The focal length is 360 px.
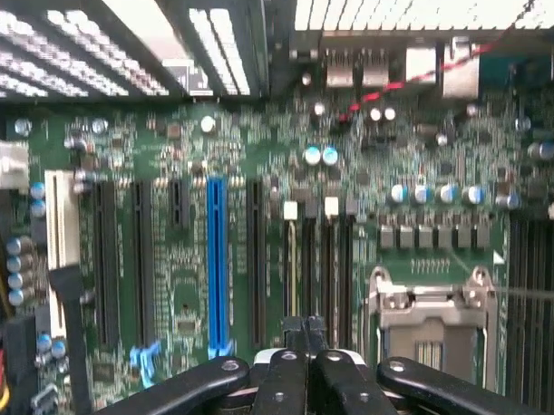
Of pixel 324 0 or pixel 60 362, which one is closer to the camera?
pixel 324 0

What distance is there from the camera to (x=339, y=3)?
13.2 cm

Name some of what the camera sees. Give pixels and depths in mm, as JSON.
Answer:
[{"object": "CPU socket", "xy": [430, 313], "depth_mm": 193}]

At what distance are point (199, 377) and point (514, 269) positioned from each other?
0.186 metres

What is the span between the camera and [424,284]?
0.197 meters

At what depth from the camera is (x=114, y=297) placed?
19.6 cm

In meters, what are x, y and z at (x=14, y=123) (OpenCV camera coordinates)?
(-0.145, -0.046, 0.195)

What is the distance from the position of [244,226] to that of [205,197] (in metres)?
0.027

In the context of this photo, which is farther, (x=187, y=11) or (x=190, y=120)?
(x=190, y=120)

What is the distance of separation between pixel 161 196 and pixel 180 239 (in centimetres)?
2.6

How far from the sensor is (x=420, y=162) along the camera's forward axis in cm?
19.5

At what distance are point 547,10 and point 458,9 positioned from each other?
37 mm

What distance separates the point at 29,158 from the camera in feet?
0.641

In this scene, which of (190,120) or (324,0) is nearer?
(324,0)

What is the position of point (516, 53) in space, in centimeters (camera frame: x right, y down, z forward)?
(11.9, -7.7, 17.4)

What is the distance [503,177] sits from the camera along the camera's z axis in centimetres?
19.4

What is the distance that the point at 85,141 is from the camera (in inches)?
7.68

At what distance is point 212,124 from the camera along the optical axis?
0.193 m
